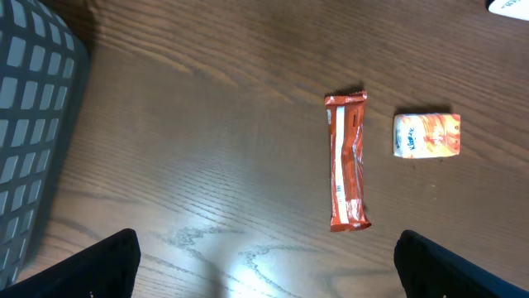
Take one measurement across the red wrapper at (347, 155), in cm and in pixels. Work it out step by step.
True span ≈ 17.8 cm
Edge pixels: (345, 96), (350, 230)
Apparent span = √((350 - 345)² + (230 - 96)²) = 134 px
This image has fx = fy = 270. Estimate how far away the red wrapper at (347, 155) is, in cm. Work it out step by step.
Distance = focal length · true span / apparent span = 270 · 17.8 / 134 = 35.9 cm
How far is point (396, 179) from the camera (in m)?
0.364
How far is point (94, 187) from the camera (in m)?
0.355
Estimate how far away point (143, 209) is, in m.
0.359
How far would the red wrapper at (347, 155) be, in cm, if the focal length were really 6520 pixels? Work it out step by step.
Distance = focal length · true span / apparent span = 6520 · 17.8 / 134 = 866.1 cm
